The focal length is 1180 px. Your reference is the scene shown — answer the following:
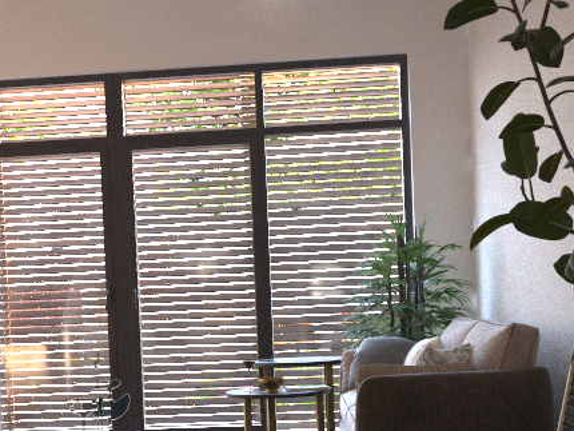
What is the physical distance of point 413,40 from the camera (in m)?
9.28

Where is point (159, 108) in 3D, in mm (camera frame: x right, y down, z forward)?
(-1010, -838, 9432)

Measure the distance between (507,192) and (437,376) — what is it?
2247mm

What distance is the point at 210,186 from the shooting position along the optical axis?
9.38m

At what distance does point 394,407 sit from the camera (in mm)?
5738

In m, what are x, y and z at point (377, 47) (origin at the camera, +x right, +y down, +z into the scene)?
(0.67, -1.26, 9.27)

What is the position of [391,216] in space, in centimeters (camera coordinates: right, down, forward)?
(73, 2, 852)

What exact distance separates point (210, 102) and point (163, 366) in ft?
6.93

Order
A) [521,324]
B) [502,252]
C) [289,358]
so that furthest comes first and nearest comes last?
[289,358]
[502,252]
[521,324]

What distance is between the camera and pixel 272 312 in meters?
9.31

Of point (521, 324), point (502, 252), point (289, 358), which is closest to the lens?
point (521, 324)

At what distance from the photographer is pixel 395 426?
5.73 metres

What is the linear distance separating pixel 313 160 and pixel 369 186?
48 centimetres

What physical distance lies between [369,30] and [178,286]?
2437 millimetres

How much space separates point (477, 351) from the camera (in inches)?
241

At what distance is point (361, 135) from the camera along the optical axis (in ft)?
30.9

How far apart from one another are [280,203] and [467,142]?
1480mm

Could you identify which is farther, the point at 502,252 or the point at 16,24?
the point at 16,24

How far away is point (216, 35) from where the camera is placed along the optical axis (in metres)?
9.29

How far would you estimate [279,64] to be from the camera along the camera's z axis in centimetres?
937

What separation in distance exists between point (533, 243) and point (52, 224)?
4.07 m
